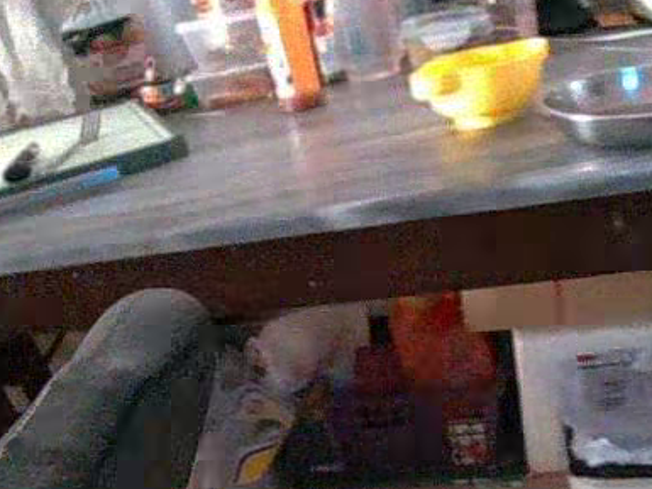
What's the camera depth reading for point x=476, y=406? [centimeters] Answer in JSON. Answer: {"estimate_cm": 107.2}
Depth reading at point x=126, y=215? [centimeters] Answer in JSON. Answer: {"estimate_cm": 57.7}
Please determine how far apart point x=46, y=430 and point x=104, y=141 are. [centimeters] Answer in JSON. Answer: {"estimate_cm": 74.4}
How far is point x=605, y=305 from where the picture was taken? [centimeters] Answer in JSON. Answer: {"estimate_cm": 97.1}
